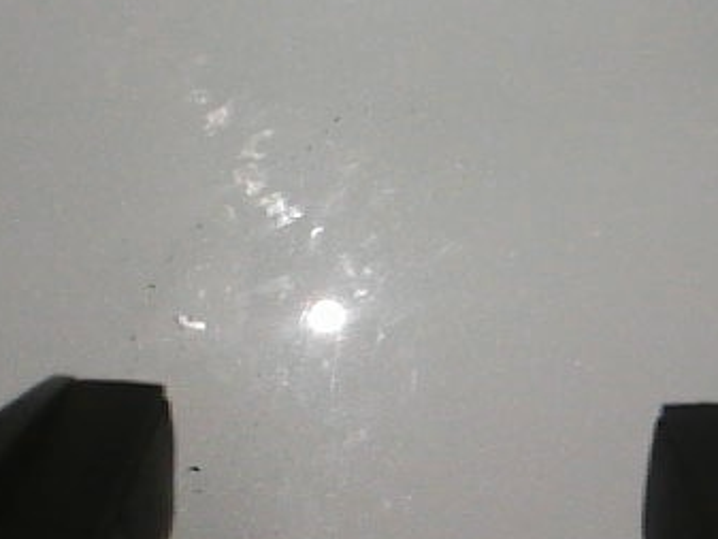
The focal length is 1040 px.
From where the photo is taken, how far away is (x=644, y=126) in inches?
16.04

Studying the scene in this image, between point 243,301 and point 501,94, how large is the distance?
13.7 centimetres

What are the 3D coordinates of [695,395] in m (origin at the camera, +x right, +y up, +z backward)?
(0.112, -0.042, -0.345)

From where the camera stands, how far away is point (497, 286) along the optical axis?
14.52 inches

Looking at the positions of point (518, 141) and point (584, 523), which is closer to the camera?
point (584, 523)

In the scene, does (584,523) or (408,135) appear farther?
(408,135)

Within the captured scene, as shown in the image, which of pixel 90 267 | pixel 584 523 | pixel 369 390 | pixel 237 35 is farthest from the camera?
pixel 237 35

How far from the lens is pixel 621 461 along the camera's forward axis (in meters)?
0.333

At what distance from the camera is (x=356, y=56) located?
43.0 cm

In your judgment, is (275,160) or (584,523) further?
(275,160)

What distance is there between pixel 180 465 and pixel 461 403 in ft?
0.301

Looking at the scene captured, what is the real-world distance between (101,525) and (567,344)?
0.926 feet

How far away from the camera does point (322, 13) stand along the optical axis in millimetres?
445

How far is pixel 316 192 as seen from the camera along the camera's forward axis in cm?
39.3

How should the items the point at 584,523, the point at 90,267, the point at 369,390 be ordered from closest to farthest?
the point at 584,523
the point at 369,390
the point at 90,267

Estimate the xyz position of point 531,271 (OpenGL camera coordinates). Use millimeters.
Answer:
(62, -1, -372)

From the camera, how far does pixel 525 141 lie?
1.327 ft

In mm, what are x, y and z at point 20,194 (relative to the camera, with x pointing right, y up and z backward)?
(-124, 28, -395)

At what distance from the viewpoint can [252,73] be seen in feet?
1.398

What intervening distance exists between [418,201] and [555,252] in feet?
0.179

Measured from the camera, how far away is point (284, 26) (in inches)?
17.36

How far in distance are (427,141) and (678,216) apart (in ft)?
0.328

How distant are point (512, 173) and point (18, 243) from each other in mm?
182
